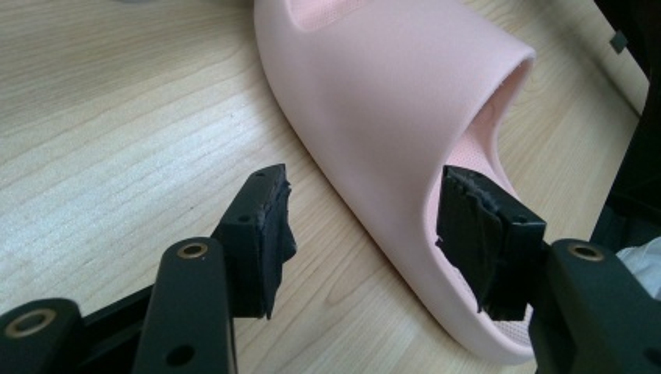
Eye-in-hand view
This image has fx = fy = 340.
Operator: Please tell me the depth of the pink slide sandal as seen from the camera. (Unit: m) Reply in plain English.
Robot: Around 0.142 m.
